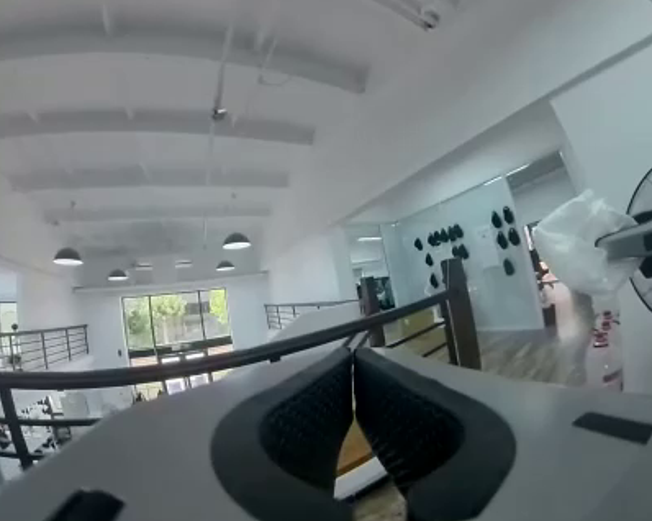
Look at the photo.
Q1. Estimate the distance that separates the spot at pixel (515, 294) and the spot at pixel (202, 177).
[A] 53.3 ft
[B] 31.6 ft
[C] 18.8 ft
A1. [C] 18.8 ft

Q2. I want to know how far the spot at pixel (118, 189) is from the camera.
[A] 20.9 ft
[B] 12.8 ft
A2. [B] 12.8 ft

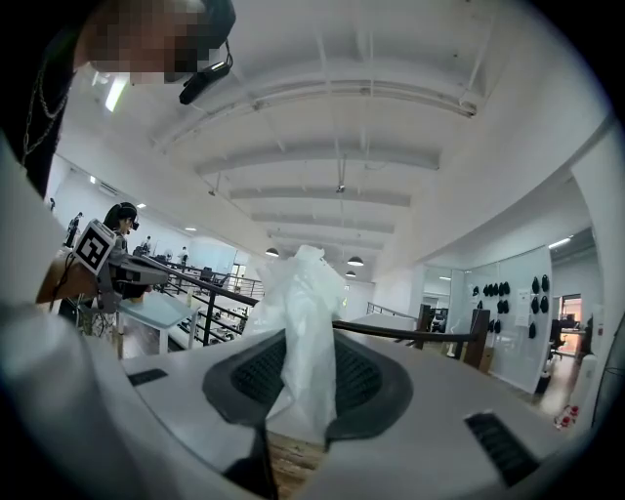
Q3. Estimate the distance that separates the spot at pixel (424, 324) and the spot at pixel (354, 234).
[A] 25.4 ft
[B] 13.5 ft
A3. [B] 13.5 ft

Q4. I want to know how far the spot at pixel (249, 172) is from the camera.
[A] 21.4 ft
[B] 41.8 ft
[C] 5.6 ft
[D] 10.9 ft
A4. [D] 10.9 ft

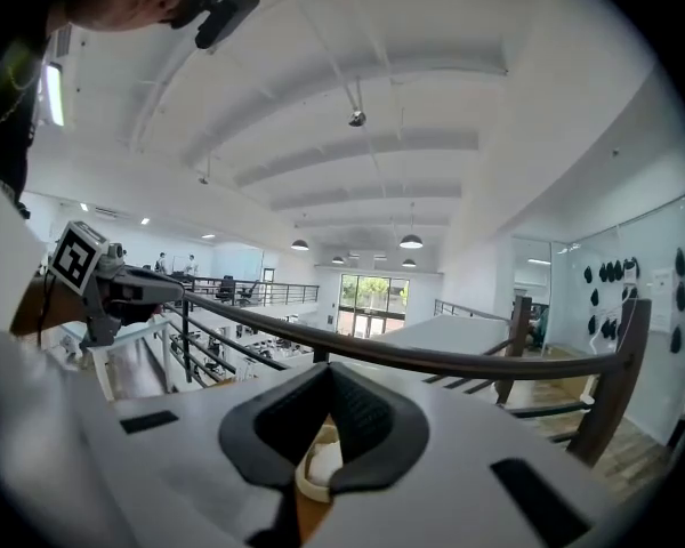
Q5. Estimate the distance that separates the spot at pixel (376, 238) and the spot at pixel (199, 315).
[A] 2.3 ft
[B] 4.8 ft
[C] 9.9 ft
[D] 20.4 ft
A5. [D] 20.4 ft

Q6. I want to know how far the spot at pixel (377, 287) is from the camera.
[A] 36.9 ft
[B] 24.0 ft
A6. [B] 24.0 ft

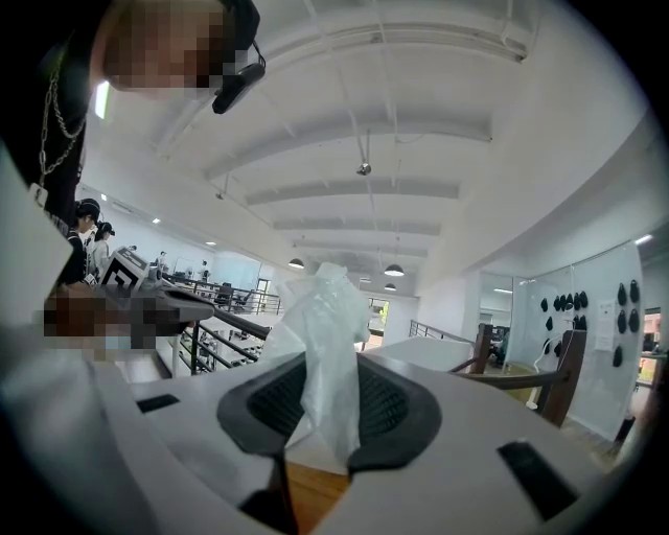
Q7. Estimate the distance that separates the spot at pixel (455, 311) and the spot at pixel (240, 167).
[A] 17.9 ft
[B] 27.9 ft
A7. [A] 17.9 ft

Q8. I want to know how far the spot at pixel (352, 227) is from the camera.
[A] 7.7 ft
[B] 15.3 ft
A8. [B] 15.3 ft

